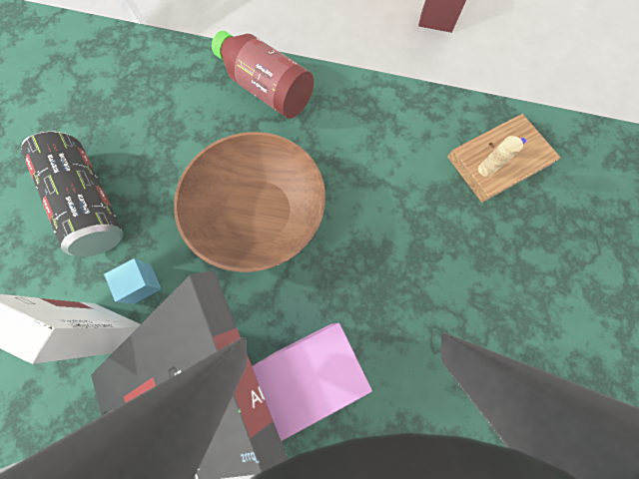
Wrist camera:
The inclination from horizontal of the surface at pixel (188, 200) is 56°.
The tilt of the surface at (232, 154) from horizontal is 49°.
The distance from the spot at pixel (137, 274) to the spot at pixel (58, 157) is 5.9 in.
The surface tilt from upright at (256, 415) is 42°.
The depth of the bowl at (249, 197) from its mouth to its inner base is 1.5 in.
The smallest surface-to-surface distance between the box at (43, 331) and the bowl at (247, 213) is 3.5 in.
